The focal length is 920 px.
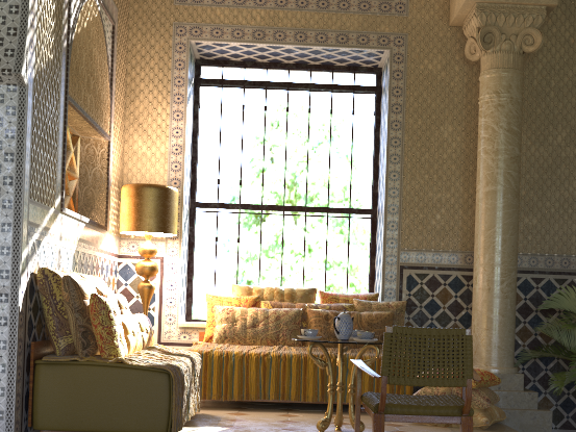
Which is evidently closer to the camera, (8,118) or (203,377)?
(8,118)

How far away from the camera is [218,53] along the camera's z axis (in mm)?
13779

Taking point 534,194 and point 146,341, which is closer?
point 146,341

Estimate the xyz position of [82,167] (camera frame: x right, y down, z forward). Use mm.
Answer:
(-2500, -585, 11434)

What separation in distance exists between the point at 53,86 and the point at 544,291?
7.37 m

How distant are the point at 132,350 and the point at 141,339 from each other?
45 cm

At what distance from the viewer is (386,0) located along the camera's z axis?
43.5 feet

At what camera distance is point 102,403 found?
8.10m

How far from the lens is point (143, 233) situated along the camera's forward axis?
12465 millimetres

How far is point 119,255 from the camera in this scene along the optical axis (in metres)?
12.9

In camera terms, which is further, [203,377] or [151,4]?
[151,4]

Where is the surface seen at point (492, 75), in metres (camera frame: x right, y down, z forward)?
(2.69, -1.84, 12.29)

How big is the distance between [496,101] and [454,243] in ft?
6.73

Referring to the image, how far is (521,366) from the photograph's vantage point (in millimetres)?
12780

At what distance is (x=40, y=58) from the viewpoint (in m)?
8.51

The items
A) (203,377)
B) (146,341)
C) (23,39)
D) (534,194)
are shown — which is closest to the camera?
(23,39)

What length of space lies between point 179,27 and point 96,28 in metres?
2.39

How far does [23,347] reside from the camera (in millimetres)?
8080

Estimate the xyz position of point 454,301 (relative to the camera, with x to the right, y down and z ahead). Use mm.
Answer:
(2345, 1202, 12858)

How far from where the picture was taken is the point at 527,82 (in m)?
13.2

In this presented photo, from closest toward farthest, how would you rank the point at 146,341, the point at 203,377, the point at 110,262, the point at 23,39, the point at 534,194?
the point at 23,39 < the point at 146,341 < the point at 203,377 < the point at 110,262 < the point at 534,194

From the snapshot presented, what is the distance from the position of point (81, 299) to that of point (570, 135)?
774 cm

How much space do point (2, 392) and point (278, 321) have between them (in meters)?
4.86
